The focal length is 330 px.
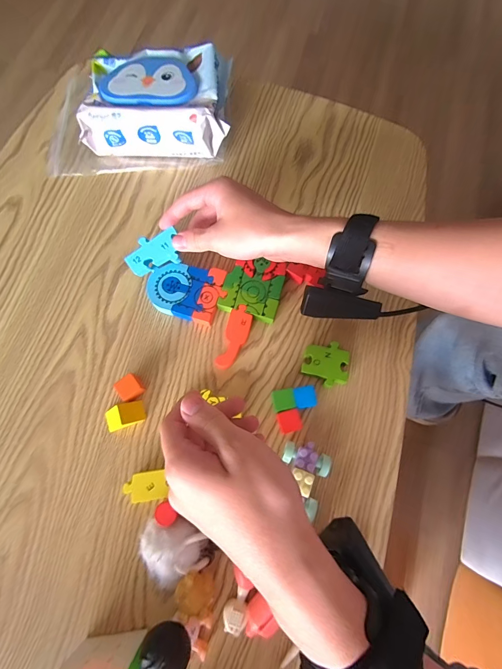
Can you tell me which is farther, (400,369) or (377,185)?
(377,185)

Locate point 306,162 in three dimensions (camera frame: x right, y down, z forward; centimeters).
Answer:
(7.2, -22.2, 43.1)

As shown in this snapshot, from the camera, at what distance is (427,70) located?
1.224 meters

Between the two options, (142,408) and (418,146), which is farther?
(418,146)

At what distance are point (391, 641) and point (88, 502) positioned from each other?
10.72 inches

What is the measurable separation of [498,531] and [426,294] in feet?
1.718

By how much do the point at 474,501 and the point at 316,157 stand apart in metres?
0.675

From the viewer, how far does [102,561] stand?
30.5 centimetres

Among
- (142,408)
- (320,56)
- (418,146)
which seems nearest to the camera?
(142,408)

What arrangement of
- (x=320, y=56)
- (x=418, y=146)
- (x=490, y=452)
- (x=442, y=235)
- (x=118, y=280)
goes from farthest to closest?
(x=320, y=56) → (x=490, y=452) → (x=418, y=146) → (x=118, y=280) → (x=442, y=235)

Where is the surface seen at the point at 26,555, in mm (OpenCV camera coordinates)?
(-206, 203, 306)

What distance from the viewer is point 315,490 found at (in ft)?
1.051

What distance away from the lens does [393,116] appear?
4.314ft

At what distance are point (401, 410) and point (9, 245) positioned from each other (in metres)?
0.483

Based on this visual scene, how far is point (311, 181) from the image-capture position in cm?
42.1

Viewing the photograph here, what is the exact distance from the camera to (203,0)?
3.903 feet

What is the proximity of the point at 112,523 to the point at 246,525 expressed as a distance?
0.199m

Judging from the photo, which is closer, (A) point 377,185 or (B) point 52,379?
(B) point 52,379

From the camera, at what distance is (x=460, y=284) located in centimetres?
25.2

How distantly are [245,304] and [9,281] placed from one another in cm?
27.5

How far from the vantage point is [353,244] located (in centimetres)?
26.8

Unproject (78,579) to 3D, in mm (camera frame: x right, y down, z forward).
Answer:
(-155, 221, 300)

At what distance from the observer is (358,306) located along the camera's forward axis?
0.307 m
